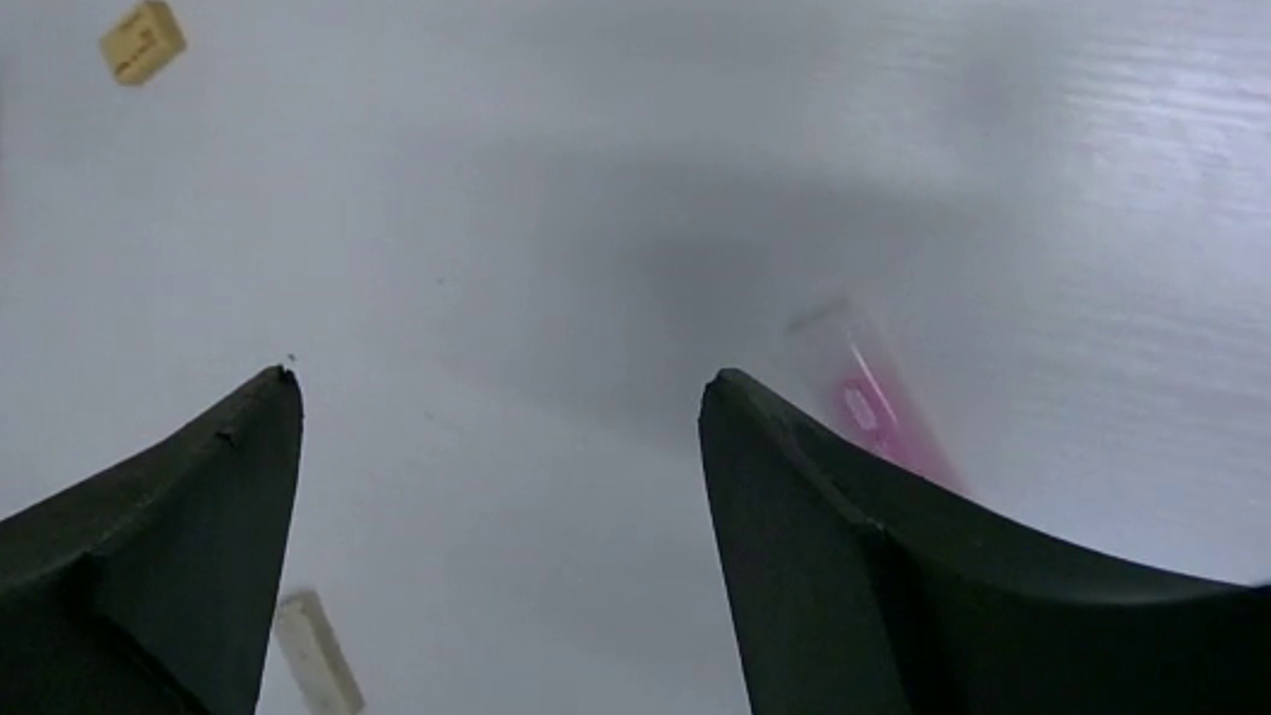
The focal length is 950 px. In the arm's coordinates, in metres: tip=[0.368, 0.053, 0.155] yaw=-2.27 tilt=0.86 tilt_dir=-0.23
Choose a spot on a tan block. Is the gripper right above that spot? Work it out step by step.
Tan block: at (143, 44)
Spot straight below the gripper: (751, 262)
Gap right in the image: about -0.244 m
Gap up in the image: about 0.079 m
Image right, in the arm's axes = (cos(yaw), sin(yaw)) = (cos(-2.27), sin(-2.27)) = (-0.644, -0.765)
Image up, in the arm's axes = (-sin(yaw), cos(yaw)) = (0.765, -0.644)
Move = gap right * image right + gap up * image up = -0.244 * (-0.644, -0.765) + 0.079 * (0.765, -0.644) = (0.218, 0.136) m
Target = tip + move = (0.368, 0.053) + (0.218, 0.136) = (0.586, 0.189) m
Length of the move = sqrt(0.218^2 + 0.136^2) = 0.257 m
Lined up (within 0.02 m)? 0.257 >= 0.02, so no
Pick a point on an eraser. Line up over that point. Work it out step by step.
Eraser: at (314, 653)
Spot straight below the gripper: (751, 262)
Gap right in the image: about -0.175 m
Gap up in the image: about -0.172 m
Image right, in the arm's axes = (cos(yaw), sin(yaw)) = (cos(-2.27), sin(-2.27)) = (-0.644, -0.765)
Image up, in the arm's axes = (-sin(yaw), cos(yaw)) = (0.765, -0.644)
Move = gap right * image right + gap up * image up = -0.175 * (-0.644, -0.765) + (-0.172) * (0.765, -0.644) = (-0.019, 0.245) m
Target = tip + move = (0.368, 0.053) + (-0.019, 0.245) = (0.349, 0.298) m
Length of the move = sqrt((-0.019)^2 + 0.245^2) = 0.246 m
Lined up already (within 0.02 m)? 0.246 >= 0.02, so no
